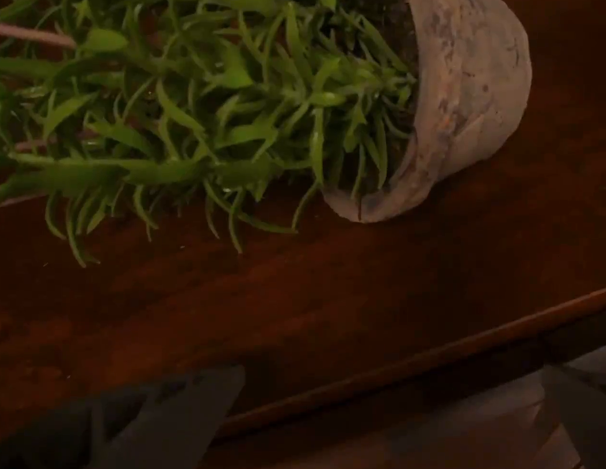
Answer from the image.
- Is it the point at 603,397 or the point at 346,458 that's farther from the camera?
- The point at 346,458.
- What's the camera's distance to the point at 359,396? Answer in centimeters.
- About 14 cm.
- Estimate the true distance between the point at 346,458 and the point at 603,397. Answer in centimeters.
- About 8 cm.
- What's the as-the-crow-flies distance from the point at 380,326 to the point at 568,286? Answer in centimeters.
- About 6 cm.
